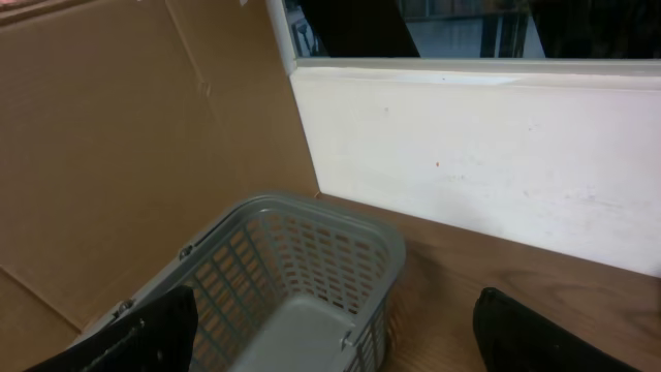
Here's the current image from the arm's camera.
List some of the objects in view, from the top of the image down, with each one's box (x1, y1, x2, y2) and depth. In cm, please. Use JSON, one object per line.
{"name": "brown cardboard sheet", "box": [0, 0, 317, 330], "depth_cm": 50.2}
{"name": "gray plastic basket", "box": [108, 194, 405, 372], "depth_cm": 66.4}
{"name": "brown cardboard sheet", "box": [0, 270, 76, 372], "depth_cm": 45.9}

